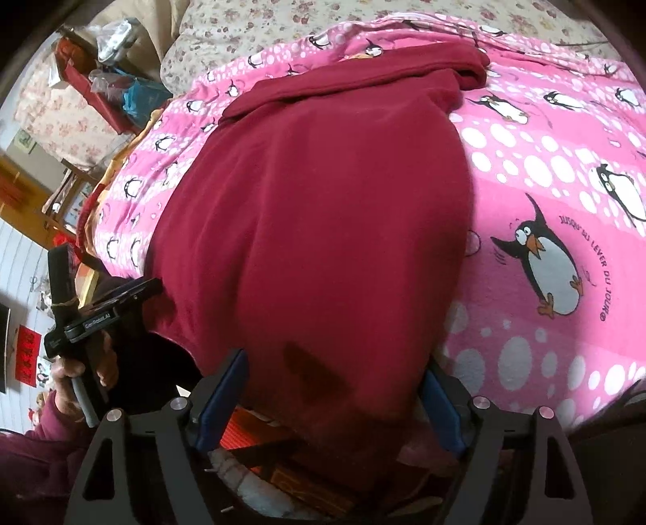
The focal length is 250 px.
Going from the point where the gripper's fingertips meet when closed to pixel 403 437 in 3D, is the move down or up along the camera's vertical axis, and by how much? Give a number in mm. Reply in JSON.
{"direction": "down", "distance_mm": 43}

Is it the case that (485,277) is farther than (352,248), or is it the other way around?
(352,248)

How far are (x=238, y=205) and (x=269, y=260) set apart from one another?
7.4 centimetres

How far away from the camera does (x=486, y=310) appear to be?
0.094m

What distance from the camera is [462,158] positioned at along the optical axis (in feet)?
0.338

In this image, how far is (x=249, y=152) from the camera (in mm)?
220

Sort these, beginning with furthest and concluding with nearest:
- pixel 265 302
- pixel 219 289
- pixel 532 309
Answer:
1. pixel 219 289
2. pixel 265 302
3. pixel 532 309

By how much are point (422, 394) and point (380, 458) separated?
53mm

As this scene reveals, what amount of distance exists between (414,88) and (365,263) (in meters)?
0.170

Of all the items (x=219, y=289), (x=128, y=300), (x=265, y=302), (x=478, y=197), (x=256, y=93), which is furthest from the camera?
(x=256, y=93)

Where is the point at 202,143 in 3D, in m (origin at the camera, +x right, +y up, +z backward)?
(-0.222, 0.258, -0.359)

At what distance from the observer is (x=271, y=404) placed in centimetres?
13.9

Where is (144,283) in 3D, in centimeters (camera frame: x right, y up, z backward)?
(-20.2, 0.3, -22.6)

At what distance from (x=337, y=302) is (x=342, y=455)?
0.280 ft

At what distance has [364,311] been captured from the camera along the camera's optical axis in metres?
0.119

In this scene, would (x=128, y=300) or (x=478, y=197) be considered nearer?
(x=478, y=197)

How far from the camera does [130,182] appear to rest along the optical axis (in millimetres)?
399

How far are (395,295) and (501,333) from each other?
5.3 centimetres

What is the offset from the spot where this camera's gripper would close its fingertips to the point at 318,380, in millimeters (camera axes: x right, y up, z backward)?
(-4, -13, 5)

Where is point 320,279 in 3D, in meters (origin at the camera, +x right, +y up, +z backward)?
(-0.002, 0.004, -0.133)

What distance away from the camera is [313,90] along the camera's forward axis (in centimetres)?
21.9

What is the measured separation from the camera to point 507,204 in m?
0.099

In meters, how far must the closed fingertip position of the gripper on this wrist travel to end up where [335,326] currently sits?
0.018

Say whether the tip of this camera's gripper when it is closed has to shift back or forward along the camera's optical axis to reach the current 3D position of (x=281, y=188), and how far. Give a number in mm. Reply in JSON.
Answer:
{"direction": "forward", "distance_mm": 37}

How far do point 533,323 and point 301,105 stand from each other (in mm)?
281

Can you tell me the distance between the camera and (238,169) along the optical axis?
21.4 cm

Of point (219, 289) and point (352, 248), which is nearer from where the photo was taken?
point (352, 248)
